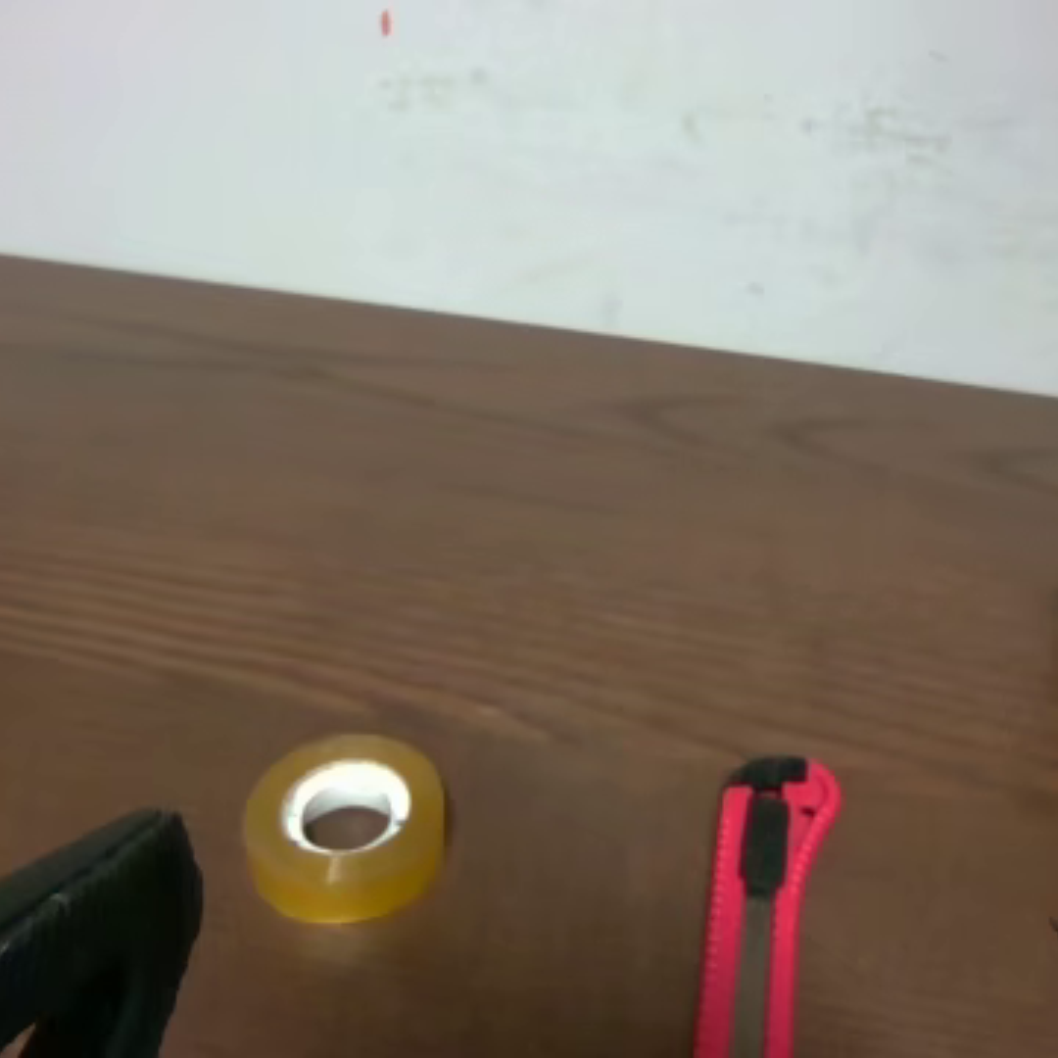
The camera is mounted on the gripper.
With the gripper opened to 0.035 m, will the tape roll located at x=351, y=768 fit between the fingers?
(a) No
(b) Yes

(a)

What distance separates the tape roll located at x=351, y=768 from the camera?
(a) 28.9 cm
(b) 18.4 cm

(a)

